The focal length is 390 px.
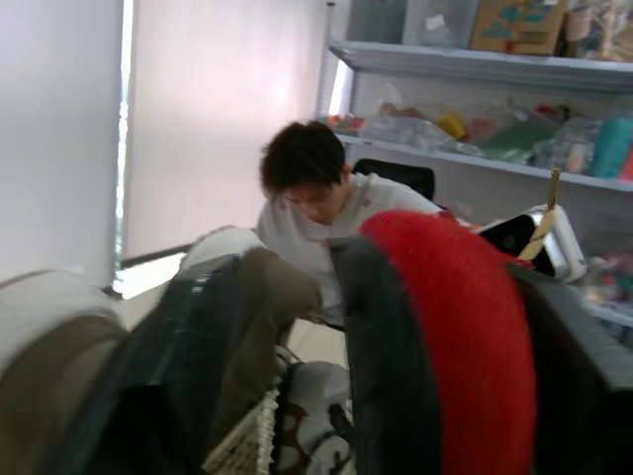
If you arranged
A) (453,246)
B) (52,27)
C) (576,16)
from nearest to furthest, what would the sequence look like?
(453,246) → (52,27) → (576,16)

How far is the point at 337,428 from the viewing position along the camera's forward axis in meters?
0.294

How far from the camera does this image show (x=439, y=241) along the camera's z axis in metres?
0.069

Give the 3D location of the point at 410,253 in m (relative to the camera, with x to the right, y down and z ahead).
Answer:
(0.016, 0.003, 0.068)

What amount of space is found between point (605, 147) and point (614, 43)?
35.6 centimetres

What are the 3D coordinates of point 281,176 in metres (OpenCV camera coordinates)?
(-0.084, -0.138, 0.929)

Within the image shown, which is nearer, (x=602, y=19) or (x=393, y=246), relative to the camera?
(x=393, y=246)

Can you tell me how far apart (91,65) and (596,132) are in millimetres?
1615

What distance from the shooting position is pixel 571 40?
1337 mm

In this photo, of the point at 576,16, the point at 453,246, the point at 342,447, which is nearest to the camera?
the point at 453,246

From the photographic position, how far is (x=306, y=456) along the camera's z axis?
11.40 inches

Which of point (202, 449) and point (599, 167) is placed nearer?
point (202, 449)

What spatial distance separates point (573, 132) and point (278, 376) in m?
1.538

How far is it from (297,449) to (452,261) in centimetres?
27.8

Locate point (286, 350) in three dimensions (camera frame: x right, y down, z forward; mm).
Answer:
(-27, 102, 343)

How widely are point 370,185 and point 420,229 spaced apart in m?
0.983

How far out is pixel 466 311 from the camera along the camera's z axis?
61 millimetres

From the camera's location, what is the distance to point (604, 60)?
1.326 metres

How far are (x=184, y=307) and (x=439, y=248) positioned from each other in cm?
4.6

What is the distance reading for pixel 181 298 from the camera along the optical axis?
0.240 feet

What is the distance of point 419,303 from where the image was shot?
0.063 m

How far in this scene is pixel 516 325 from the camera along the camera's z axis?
0.204ft
